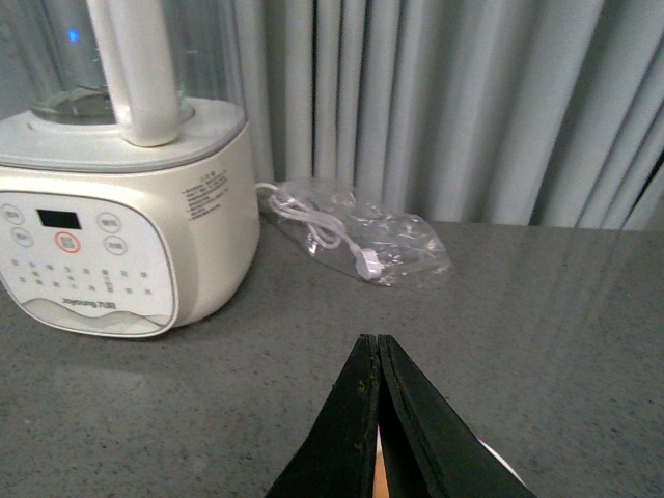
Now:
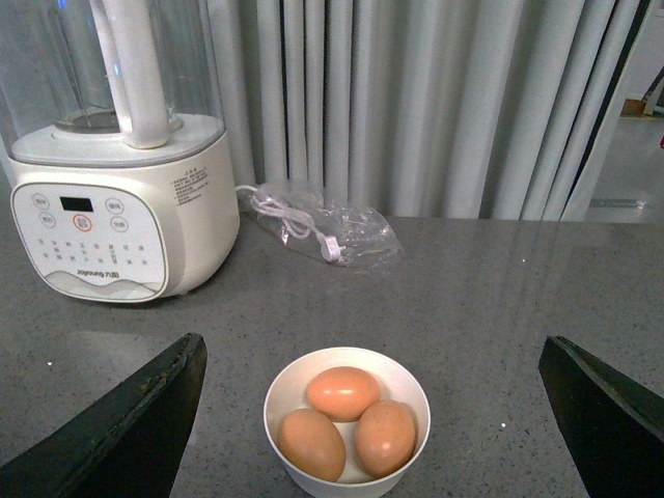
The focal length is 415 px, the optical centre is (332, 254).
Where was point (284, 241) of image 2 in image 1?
[311, 251]
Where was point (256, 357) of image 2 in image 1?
[290, 414]
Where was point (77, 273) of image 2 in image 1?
[62, 302]
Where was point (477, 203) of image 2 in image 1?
[530, 208]
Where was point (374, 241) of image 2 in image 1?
[420, 257]
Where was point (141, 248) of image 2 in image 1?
[144, 274]
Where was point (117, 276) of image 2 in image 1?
[114, 307]
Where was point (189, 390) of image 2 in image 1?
on the gripper
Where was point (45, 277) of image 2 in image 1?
[22, 304]
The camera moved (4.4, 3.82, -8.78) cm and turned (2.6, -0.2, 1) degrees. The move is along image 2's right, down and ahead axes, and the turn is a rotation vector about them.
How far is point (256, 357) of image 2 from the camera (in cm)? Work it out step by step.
Match in image 1: (290, 414)
Lens distortion: small
Without the rotation = (290, 414) rotated by (-2.6, 0.2, -1) degrees = (294, 437)
Disparity in y = 437 − 357 = 80 px
Pixels from centre = 437 − 254 = 183 px
Depth = (focal length × move down − pixels from centre × move ahead) ÷ disparity = (415 × 3.82 − 183 × (-8.78)) ÷ 80 = (1585.3 − (-1606.74)) ÷ 80 = 3192.04 ÷ 80 = 39.9 cm
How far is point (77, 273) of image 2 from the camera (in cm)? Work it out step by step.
Match in image 1: (62, 302)
Lens distortion: small
Without the rotation = (62, 302) rotated by (-2.6, 0.2, -1) degrees = (63, 326)
Disparity in y = 326 − 273 = 53 px
Pixels from centre = 326 − 254 = 72 px
Depth = (focal length × move down − pixels from centre × move ahead) ÷ disparity = (415 × 3.82 − 72 × (-8.78)) ÷ 53 = (1585.3 − (-632.16)) ÷ 53 = 2217.46 ÷ 53 = 41.8 cm
